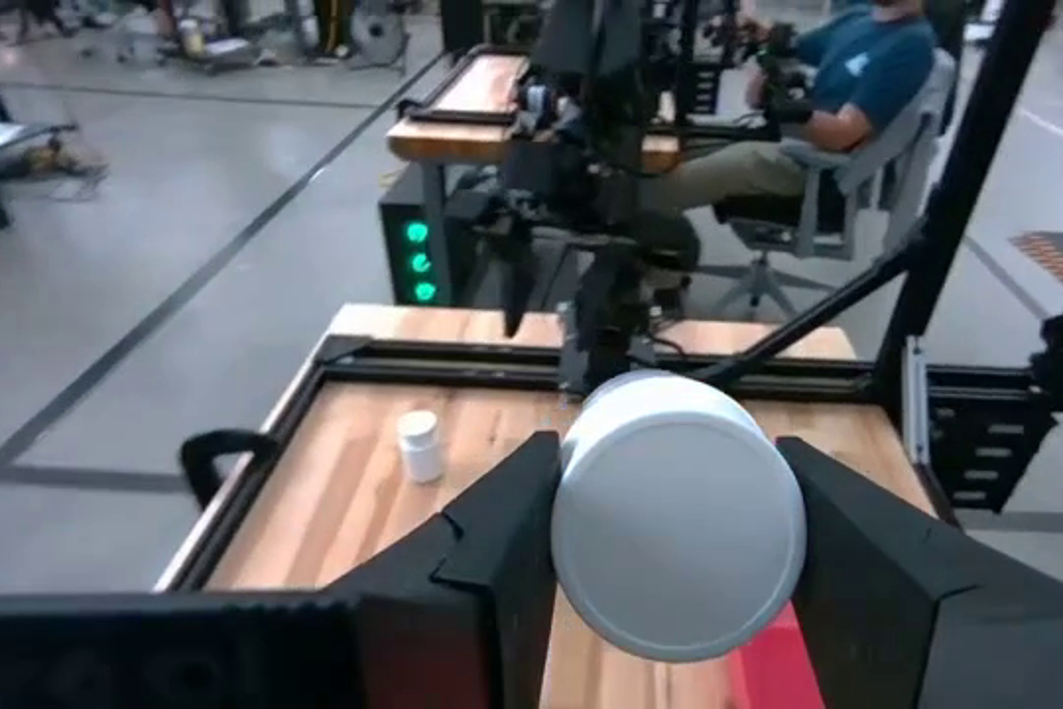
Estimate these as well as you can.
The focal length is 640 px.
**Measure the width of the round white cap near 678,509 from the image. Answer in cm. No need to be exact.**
3

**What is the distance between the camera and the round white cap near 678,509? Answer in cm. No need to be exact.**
9

